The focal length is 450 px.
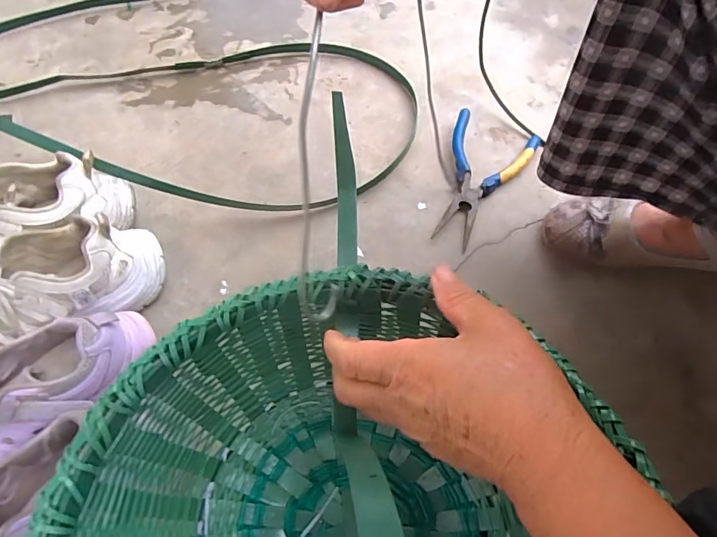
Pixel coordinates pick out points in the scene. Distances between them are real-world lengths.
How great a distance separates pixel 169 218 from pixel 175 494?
31.3cm

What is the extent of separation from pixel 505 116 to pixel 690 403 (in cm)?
38.1

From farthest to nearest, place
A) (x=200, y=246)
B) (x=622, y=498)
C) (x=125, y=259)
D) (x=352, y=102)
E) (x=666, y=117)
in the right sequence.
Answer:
(x=352, y=102) → (x=200, y=246) → (x=125, y=259) → (x=666, y=117) → (x=622, y=498)

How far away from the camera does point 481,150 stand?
56.9cm

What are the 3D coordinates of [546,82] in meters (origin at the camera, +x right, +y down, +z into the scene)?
(0.255, -0.251, 0.611)

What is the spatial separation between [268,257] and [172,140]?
0.751 ft

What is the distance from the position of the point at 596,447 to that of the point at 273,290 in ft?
0.654

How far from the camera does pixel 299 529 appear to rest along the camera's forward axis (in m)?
0.368

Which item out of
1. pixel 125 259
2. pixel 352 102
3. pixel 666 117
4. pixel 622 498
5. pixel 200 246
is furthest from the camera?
pixel 352 102

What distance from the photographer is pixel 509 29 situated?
0.672 meters

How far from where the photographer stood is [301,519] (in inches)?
14.62

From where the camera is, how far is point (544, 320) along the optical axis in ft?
1.512

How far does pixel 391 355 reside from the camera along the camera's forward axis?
0.767 feet

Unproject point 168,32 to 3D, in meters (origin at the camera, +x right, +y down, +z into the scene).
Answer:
(-0.295, -0.368, 0.702)

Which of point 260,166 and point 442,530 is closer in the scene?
point 442,530

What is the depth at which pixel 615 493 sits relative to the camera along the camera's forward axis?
17.3 centimetres

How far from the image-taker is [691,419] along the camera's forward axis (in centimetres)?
40.1

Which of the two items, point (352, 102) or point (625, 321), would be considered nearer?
point (625, 321)

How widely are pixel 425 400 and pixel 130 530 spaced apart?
237 mm

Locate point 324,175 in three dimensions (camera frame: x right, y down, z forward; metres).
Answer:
(-0.042, -0.114, 0.556)

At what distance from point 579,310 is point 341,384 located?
0.313 m

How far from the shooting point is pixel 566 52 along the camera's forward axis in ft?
2.090

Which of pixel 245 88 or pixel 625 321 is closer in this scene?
pixel 625 321
